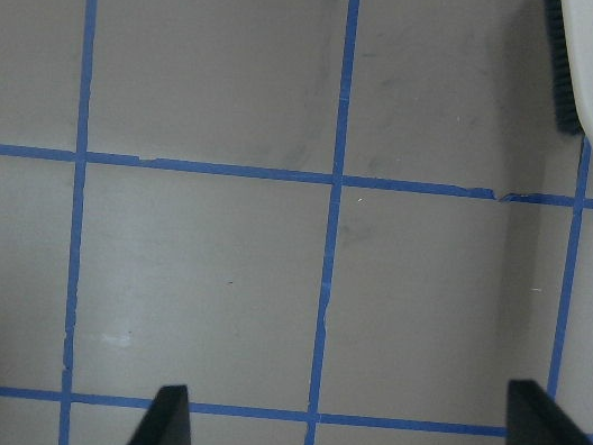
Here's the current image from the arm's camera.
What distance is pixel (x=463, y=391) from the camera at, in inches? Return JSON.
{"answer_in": 20.7}
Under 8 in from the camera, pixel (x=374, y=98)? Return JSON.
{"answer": false}
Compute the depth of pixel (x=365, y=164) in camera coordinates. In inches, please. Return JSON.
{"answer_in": 19.5}
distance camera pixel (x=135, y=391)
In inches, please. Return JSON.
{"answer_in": 20.8}
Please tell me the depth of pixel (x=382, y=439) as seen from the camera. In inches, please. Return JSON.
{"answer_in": 21.0}
